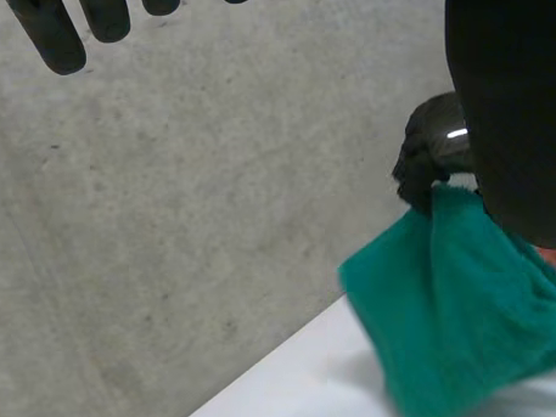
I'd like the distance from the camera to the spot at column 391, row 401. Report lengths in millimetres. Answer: It's roughly 548 mm from the lens.
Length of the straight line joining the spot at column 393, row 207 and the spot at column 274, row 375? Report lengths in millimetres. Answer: Approximately 479 mm.
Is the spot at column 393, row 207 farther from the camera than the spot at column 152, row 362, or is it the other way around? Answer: Probably the spot at column 393, row 207.
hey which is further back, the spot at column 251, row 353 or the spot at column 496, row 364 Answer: I'd go with the spot at column 251, row 353.
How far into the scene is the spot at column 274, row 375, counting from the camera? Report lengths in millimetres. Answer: Looks like 714 mm.
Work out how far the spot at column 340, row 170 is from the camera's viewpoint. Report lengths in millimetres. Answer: That's 956 mm.
